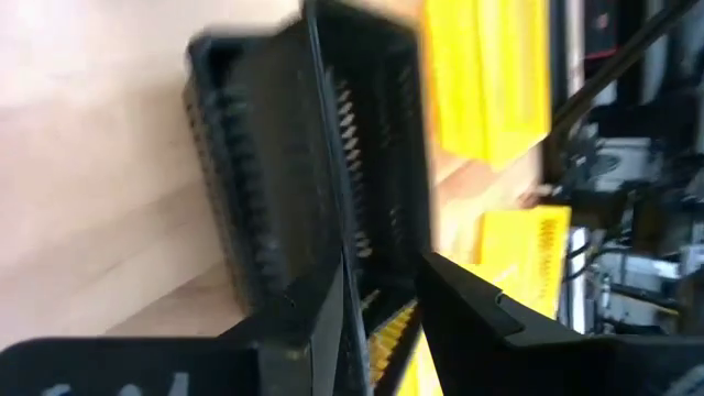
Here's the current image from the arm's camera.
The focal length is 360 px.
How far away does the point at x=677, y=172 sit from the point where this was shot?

577 mm

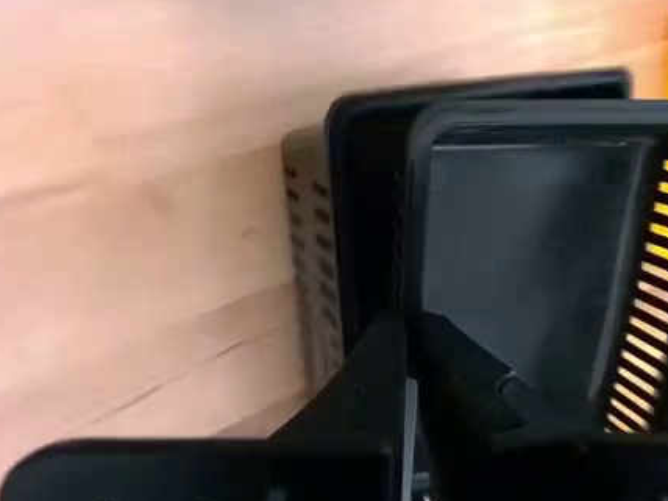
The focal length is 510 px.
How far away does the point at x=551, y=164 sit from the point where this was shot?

164 mm

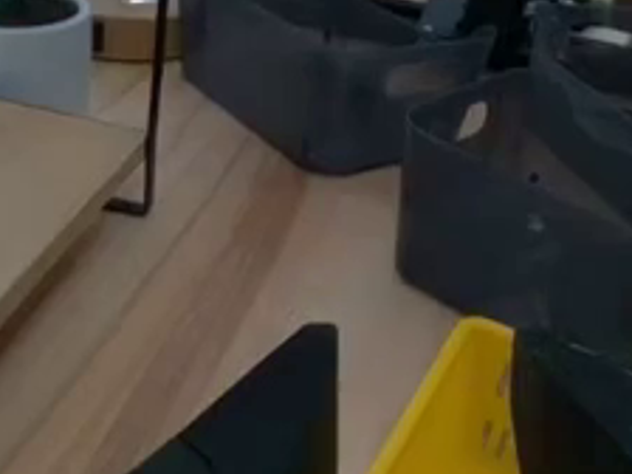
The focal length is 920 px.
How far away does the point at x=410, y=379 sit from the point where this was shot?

403 mm

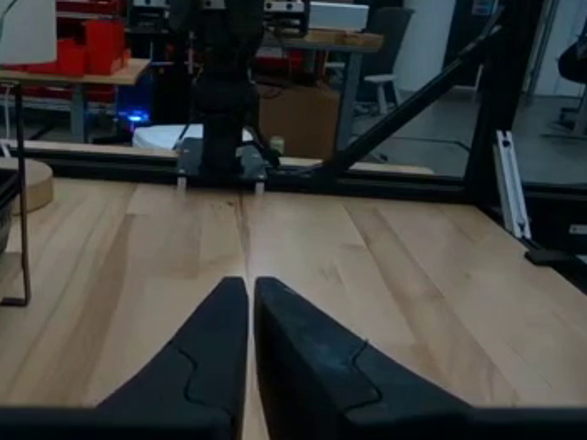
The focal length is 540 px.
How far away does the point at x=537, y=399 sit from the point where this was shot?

424 mm

